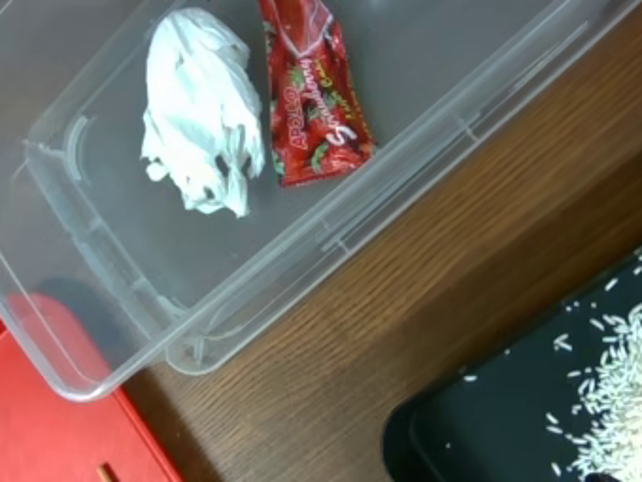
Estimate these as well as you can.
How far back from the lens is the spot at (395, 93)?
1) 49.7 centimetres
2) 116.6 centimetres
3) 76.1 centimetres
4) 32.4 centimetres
4)
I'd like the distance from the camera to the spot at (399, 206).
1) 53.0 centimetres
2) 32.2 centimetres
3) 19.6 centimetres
2)
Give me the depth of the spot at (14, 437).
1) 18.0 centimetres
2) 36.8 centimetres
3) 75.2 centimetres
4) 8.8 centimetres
2)
